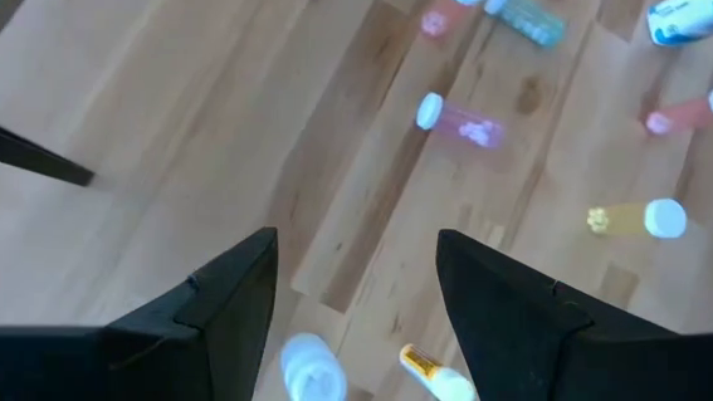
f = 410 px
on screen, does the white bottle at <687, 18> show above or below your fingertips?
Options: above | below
above
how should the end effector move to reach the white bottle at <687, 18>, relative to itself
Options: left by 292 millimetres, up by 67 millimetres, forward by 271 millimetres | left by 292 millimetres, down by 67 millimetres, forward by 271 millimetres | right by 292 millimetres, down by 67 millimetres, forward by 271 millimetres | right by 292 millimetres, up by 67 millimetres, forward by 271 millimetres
right by 292 millimetres, up by 67 millimetres, forward by 271 millimetres
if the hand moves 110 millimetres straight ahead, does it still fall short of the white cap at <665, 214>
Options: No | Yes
Yes
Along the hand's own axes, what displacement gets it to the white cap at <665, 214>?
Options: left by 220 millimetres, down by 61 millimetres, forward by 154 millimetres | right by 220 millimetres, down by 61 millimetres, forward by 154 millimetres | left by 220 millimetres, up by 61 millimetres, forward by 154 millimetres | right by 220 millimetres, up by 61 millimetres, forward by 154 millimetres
right by 220 millimetres, down by 61 millimetres, forward by 154 millimetres
